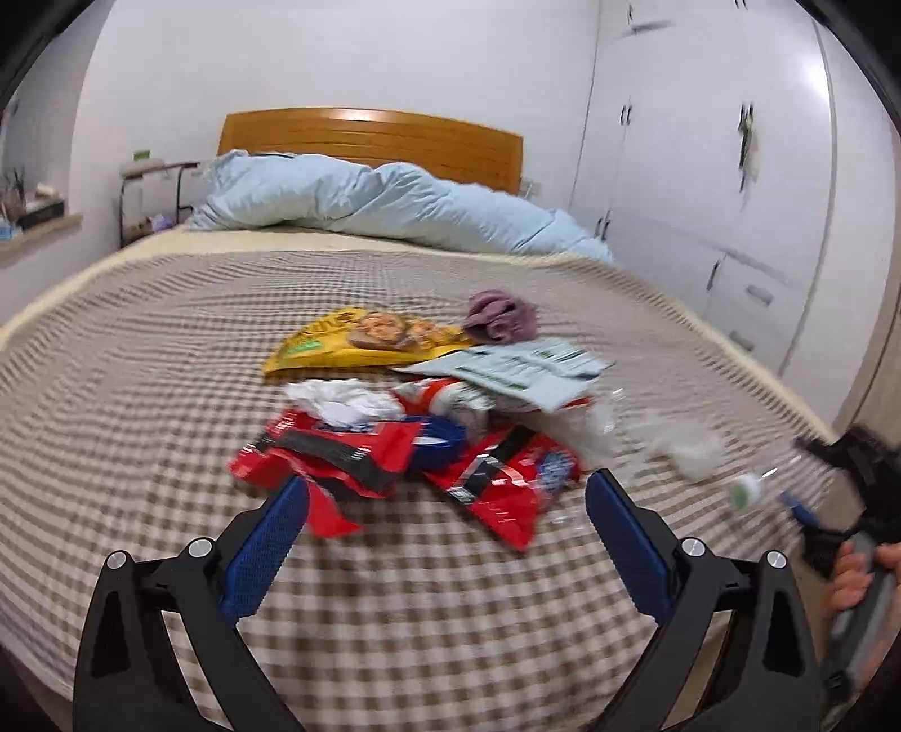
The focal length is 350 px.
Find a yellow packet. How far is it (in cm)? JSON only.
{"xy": [352, 337], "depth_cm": 28.4}
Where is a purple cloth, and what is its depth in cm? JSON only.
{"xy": [499, 316], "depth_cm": 30.1}
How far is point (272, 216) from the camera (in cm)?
92.5
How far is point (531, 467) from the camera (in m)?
0.191
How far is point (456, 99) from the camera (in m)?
1.551
